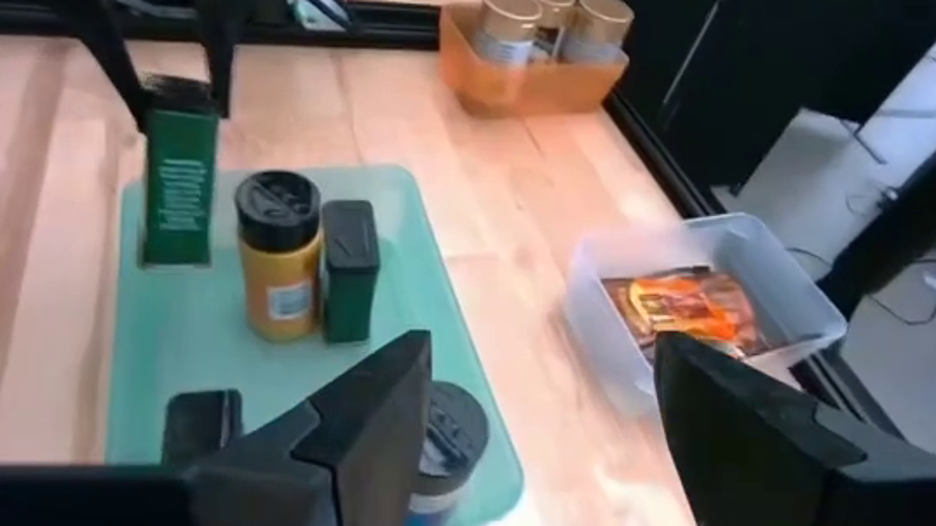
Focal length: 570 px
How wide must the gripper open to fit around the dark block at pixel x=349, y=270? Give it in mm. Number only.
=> 29
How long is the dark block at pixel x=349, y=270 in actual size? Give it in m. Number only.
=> 0.096
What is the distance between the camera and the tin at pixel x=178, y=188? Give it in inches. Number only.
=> 9.9
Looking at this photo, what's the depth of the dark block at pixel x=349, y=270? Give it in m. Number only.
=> 0.323
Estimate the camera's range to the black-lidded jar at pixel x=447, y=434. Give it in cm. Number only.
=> 23.8
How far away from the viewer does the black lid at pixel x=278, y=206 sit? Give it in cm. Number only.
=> 30.3
